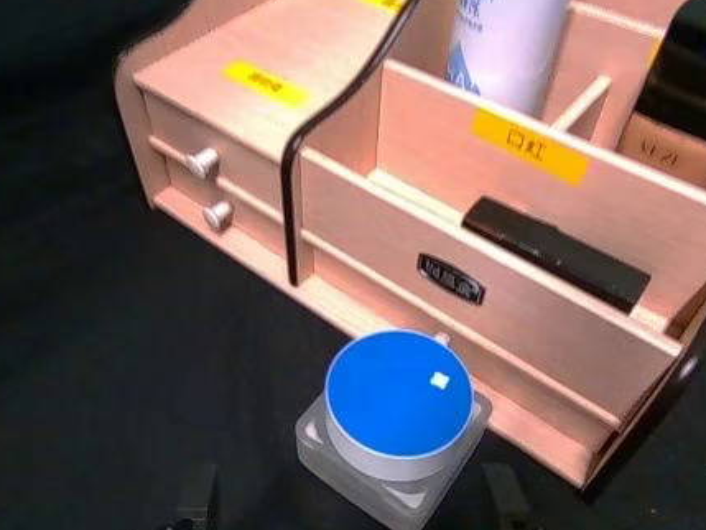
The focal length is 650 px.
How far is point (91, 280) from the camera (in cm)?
34.1
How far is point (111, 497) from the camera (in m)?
0.266
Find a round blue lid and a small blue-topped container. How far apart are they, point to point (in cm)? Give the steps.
Round blue lid: at (397, 385), depth ≈ 23.6 cm
Small blue-topped container: at (394, 427), depth ≈ 22.6 cm
Gap across the image ≈ 1.3 cm
Depth gap = 23.6 − 22.6 = 1.0 cm
Distance = √(gap across the image² + depth gap²) = √(1.3² + 1.0²) = 1.6 cm
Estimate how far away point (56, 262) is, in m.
0.350
